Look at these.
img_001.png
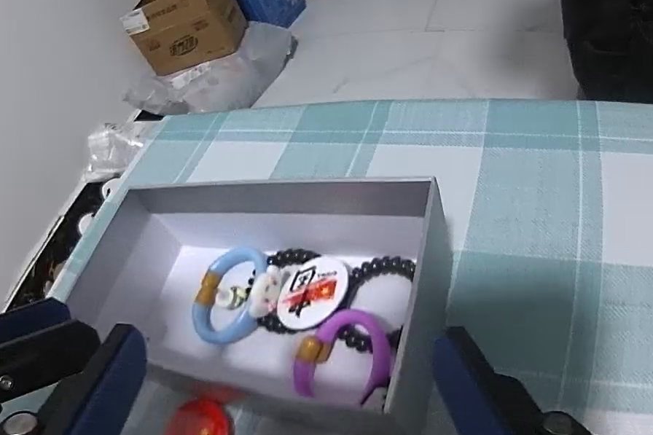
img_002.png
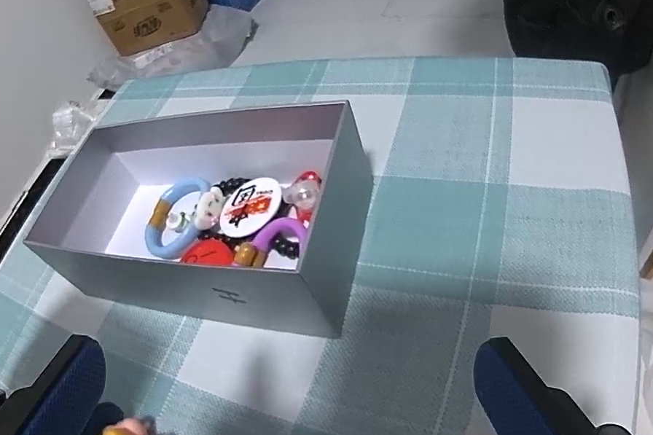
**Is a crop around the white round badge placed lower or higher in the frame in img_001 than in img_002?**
lower

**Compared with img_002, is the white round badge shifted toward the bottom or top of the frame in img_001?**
bottom

